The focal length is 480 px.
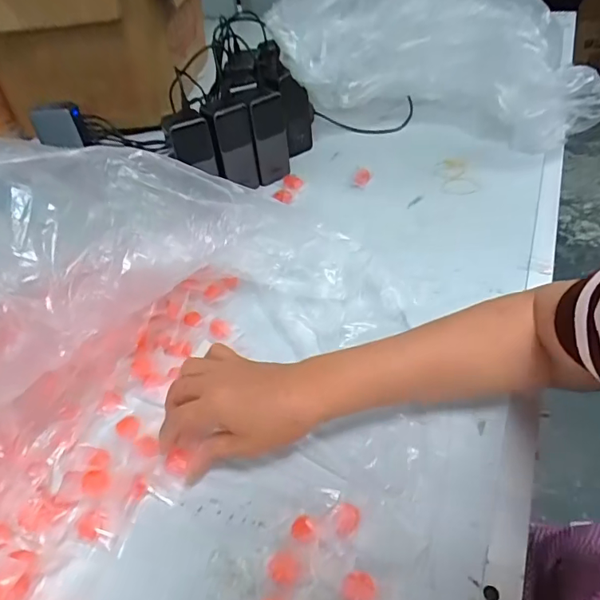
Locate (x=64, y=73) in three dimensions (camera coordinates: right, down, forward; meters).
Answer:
(-0.454, -0.436, 0.932)

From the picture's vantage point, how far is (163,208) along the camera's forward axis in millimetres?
409

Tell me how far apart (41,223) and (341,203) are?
0.421 meters

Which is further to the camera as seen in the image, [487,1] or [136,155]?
[487,1]

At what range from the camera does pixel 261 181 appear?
781 mm

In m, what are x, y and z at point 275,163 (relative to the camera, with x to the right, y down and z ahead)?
(-0.039, -0.218, 0.774)

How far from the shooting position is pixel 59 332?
35.4cm

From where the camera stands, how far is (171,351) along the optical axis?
49.9 centimetres

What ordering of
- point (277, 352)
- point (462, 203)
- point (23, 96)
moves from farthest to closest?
point (23, 96), point (462, 203), point (277, 352)

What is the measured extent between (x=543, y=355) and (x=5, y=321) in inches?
15.48

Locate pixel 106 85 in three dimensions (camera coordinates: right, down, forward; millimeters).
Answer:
(-379, -420, 948)

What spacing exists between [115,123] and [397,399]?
905 millimetres

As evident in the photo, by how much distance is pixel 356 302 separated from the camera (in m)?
0.532

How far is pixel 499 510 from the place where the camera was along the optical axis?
358 mm

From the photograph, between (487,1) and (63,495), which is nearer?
(63,495)

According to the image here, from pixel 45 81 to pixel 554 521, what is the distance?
4.409 feet

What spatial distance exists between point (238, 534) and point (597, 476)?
94.1 centimetres

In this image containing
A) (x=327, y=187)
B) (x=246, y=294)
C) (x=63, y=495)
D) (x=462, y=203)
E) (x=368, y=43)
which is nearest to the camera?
(x=63, y=495)

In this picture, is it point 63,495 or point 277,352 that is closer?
point 63,495

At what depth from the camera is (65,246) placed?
371mm

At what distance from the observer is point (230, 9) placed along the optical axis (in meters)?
2.473

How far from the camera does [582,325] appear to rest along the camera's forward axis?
323 mm

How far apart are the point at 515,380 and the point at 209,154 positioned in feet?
1.701
